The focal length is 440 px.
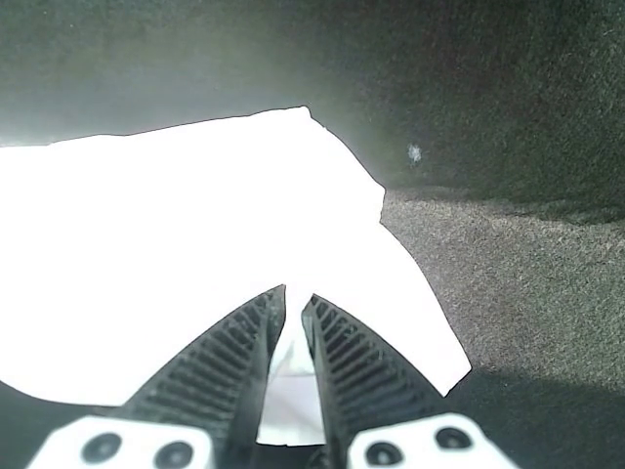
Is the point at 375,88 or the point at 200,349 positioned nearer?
the point at 200,349

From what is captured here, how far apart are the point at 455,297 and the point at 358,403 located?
137 millimetres

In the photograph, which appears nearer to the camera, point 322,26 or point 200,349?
point 200,349

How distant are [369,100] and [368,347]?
0.130 meters

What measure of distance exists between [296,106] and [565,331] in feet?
0.550

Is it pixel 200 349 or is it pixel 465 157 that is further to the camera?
pixel 465 157

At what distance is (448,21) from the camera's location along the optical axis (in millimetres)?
201

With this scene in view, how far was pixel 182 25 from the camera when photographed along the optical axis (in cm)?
20.0

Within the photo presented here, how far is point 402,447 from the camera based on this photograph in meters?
0.074

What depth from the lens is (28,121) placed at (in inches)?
8.01

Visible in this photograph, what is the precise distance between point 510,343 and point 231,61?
187 mm

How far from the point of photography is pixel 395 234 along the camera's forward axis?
21.0 centimetres

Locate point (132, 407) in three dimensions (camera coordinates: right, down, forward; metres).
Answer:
(-0.034, 0.034, 0.085)

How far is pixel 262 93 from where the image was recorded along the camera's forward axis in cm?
20.3

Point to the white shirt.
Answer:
(177, 254)

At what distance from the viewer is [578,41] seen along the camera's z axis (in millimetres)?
202

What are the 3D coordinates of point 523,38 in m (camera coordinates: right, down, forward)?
(0.098, -0.086, 0.202)

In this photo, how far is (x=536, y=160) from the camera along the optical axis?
207 mm
